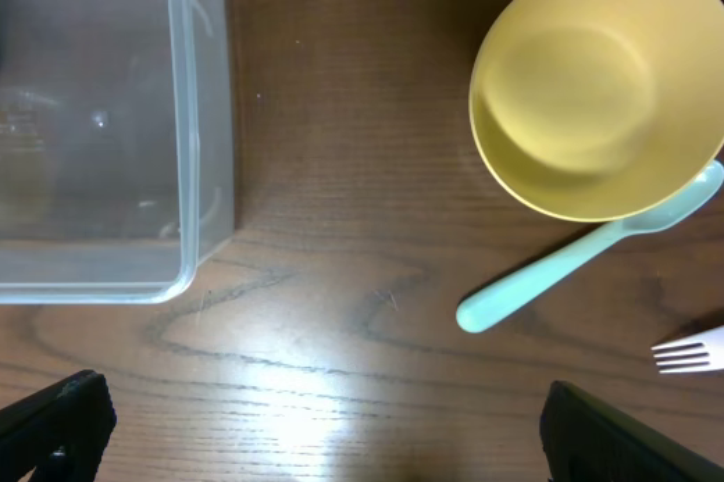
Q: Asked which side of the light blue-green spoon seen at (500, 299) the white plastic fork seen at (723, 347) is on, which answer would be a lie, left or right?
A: left
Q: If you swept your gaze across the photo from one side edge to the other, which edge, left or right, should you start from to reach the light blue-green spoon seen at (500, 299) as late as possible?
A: left
